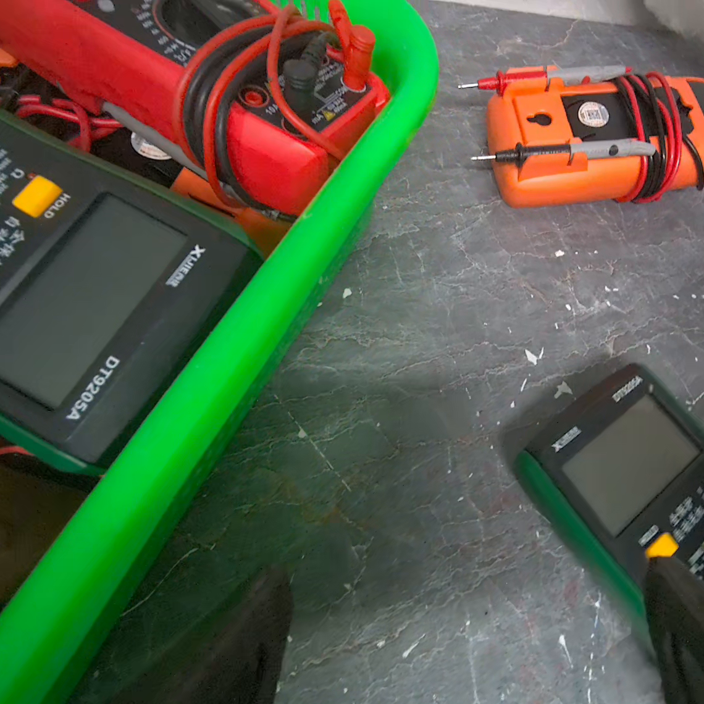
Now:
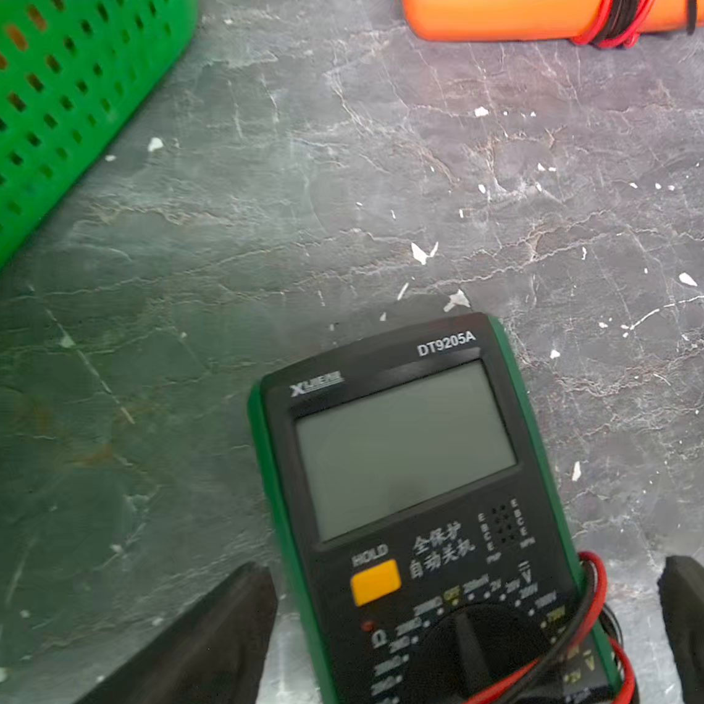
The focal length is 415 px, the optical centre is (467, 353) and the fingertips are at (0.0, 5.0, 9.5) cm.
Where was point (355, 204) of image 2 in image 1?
[482, 324]
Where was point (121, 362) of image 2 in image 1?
[339, 446]
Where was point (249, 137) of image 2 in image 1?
[407, 283]
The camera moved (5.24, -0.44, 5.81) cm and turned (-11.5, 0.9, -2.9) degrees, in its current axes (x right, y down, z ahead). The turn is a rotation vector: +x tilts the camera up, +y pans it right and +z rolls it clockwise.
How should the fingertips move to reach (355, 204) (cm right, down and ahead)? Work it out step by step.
In image 1: (482, 324)
Lens distortion: small
With the camera's turn undone = (482, 324) rotated by (11.5, -0.9, 2.9) degrees = (480, 239)
Shift in x = 480 - 355 = 125 px
Pixels from centre = 480 - 467 = 13 px
Depth = (focal length × move right - pixels from centre × move ahead) / shift = (415 × 5.24 - 13 × 5.81) / 125 = (2174.6 - 75.53) / 125 = 2099.07 / 125 = 16.8 cm
Right of the camera ≈ -4.5 cm
Down from the camera ≈ -5.6 cm
From the fingertips = (right, down, depth) - fingertips = (-4.5, -5.6, 16.8) - (0.0, 5.0, 9.5) = (-4.5, -10.6, 7.3) cm
Would closing now pinch that exact spot? no
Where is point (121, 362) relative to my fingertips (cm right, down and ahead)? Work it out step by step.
In image 1: (339, 446)
Lens distortion: small
With the camera's turn undone = (339, 446) rotated by (11.5, -0.9, 2.9) degrees = (332, 355)
Shift in x = 332 - 121 = 211 px
Pixels from centre = 332 - 467 = -135 px
Depth = (focal length × move right - pixels from centre × move ahead) / shift = (415 × 5.24 - (-135) × 5.81) / 211 = (2174.6 - (-784.35)) / 211 = 2958.95 / 211 = 14.0 cm
Right of the camera = (x - centre x) × depth / focal length = (121 - 467) × 14.0 / 415 = -11.7 cm
Down from the camera = (y - centre y) × depth / focal length = (362 - 353) × 14.0 / 415 = 0.3 cm
From the fingertips = (right, down, depth) - fingertips = (-11.7, 0.3, 14.0) - (0.0, 5.0, 9.5) = (-11.7, -4.7, 4.5) cm
Would closing now pinch that exact spot? no
